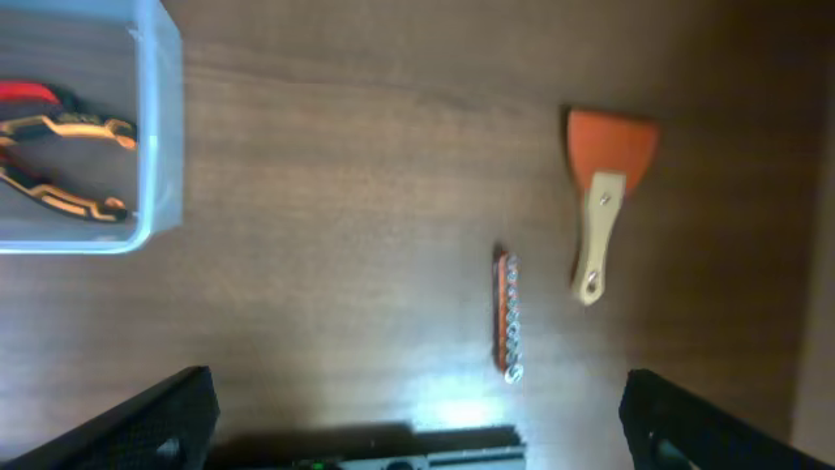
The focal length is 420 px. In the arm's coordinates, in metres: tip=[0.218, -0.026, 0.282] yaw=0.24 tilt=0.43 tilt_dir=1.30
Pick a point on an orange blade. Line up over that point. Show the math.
Orange blade: pixel (613, 141)
Where the gripper would land: (345, 253)
Offset right in the picture ≈ 0.258 m
Offset up in the picture ≈ 0.107 m
Picture right, in the arm's axes = (cos(yaw), sin(yaw)) = (cos(0.24), sin(0.24)) = (0.971, 0.238)
Picture up, in the arm's axes = (-sin(yaw), cos(yaw)) = (-0.238, 0.971)
Move = offset right × picture right + offset up × picture up = 0.258 × (0.971, 0.238) + 0.107 × (-0.238, 0.971) = (0.225, 0.165) m
Goal = tip + move = (0.218, -0.026) + (0.225, 0.165) = (0.443, 0.139) m
Distance to move = √(0.225² + 0.165²) = 0.279 m
Lined up before the move (within 0.02 m)? 0.279 ≥ 0.02, so no
